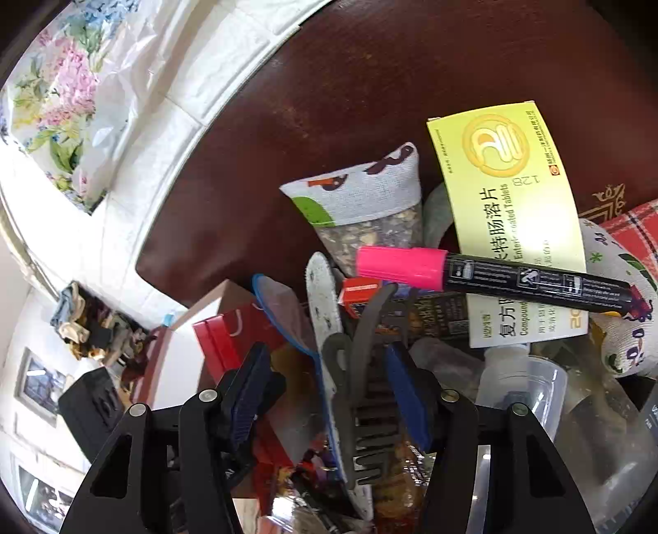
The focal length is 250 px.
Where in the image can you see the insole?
(324, 296)

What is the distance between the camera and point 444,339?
0.523ft

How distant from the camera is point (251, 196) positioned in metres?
0.206

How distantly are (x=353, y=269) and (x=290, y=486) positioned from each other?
0.746 ft

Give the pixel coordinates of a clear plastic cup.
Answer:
(530, 381)

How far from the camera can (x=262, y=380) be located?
3.96 inches

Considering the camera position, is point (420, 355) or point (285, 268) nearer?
point (420, 355)

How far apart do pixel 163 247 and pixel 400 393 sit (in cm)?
34.4

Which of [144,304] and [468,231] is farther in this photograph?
[144,304]

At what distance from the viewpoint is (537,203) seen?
0.078 meters

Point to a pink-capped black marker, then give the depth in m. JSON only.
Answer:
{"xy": [473, 275], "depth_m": 0.092}

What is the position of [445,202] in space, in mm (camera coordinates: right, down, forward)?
(71, -47, 136)

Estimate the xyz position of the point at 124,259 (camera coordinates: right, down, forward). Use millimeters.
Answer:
(-405, -42, 392)

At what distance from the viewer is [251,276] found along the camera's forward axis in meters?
0.313

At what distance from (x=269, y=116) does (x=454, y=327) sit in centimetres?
18.7

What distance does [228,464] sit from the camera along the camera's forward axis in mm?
121

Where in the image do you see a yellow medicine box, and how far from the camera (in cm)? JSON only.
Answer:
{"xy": [506, 196], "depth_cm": 8.7}

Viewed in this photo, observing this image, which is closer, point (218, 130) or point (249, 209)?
point (218, 130)

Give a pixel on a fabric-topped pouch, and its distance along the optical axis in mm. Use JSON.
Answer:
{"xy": [365, 206], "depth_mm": 131}

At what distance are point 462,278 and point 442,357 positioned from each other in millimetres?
81

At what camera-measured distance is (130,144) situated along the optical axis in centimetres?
18.6

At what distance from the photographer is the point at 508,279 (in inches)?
3.30
